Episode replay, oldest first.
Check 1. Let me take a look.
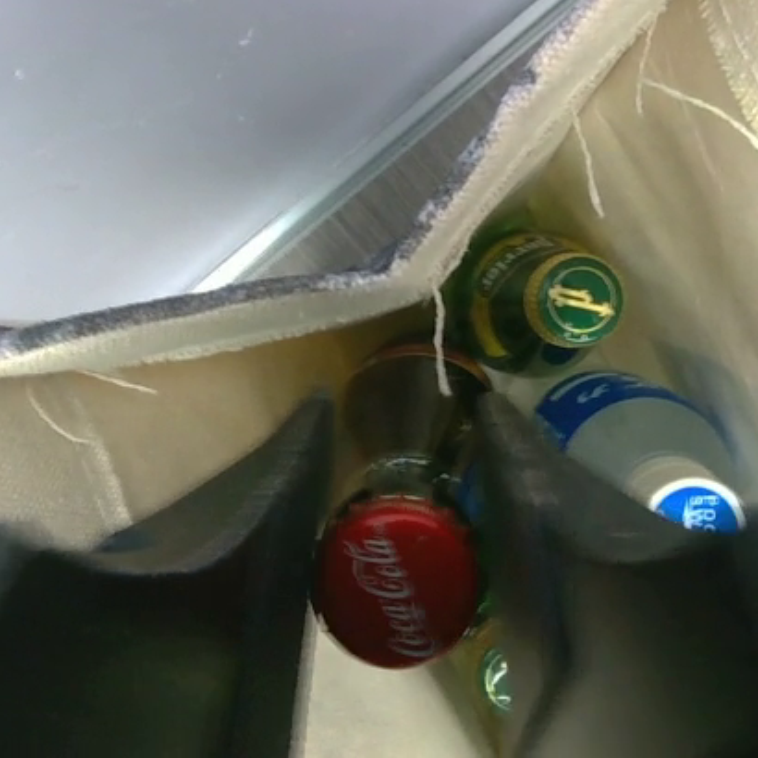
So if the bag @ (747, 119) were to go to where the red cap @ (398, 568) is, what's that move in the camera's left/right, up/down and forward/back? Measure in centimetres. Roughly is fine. left by 5 cm; down by 7 cm; back by 0 cm
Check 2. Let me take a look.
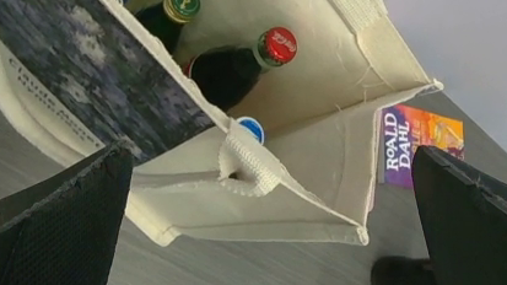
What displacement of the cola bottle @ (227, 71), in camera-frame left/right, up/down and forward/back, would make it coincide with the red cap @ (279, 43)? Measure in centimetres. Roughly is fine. right by 4 cm; up by 2 cm; back by 4 cm
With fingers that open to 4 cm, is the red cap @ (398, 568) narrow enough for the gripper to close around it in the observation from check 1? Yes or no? yes
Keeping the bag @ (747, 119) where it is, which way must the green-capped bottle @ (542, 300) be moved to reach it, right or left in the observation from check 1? right
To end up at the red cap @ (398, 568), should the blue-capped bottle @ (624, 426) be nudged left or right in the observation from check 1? left
